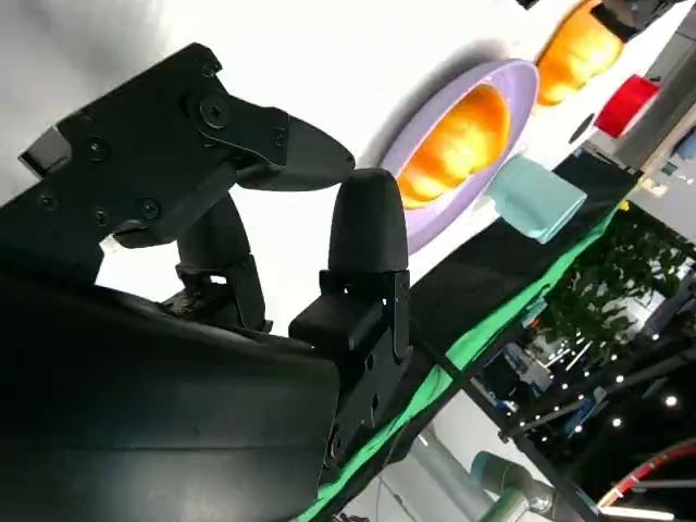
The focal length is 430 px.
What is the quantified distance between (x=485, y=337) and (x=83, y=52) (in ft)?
3.32

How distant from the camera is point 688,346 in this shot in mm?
4411

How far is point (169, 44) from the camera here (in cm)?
14.6

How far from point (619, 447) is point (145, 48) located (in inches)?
239.28

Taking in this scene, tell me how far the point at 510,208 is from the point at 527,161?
0.211ft

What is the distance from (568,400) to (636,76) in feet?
17.86

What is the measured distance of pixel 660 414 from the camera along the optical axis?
15.200 ft

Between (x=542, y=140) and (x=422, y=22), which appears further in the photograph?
(x=542, y=140)

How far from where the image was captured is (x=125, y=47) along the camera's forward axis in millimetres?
137

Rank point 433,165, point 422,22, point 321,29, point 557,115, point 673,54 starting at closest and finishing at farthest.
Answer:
point 321,29
point 422,22
point 433,165
point 557,115
point 673,54

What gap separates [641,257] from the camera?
3453 mm

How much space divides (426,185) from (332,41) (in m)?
0.14

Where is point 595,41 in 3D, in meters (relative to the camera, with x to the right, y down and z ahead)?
(0.204, -0.185, 0.348)

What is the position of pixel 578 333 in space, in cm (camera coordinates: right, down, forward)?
(209.8, 62.5, 387.1)

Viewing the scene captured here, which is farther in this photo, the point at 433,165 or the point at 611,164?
the point at 611,164

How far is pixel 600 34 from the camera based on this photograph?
1.136 feet

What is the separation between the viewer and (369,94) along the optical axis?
0.24 meters

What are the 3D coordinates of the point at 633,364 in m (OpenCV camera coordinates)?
(3.207, 1.126, 4.749)

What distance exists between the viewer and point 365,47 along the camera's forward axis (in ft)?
0.71

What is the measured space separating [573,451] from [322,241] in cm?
596.3

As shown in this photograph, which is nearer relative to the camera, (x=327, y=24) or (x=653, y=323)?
(x=327, y=24)

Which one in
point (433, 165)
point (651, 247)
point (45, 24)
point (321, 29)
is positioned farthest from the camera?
point (651, 247)

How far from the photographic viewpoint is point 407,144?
0.28 m
